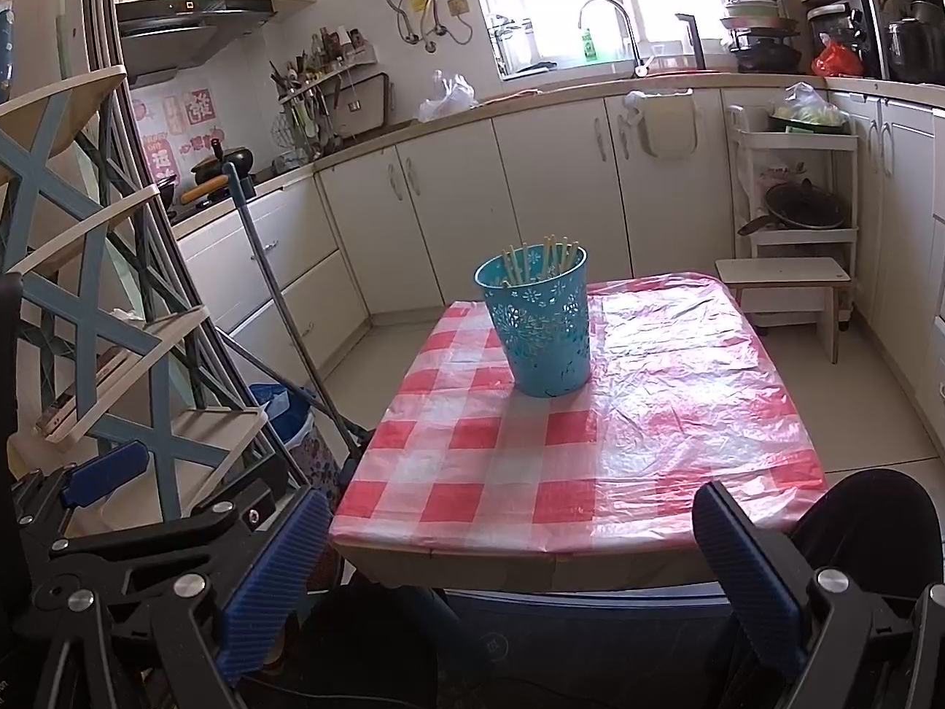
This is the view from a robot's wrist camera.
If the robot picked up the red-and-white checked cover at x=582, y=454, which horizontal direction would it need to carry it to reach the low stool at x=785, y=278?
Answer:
Right.
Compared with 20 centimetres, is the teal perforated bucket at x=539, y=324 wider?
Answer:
Nope.
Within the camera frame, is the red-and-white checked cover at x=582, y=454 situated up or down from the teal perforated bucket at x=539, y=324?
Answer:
Down.
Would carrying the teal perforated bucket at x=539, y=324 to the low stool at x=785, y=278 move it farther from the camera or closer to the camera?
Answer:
Farther.
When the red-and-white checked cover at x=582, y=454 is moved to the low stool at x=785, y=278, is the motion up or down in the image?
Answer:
Up.
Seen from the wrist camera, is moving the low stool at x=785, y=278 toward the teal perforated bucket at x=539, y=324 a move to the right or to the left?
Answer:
Left.
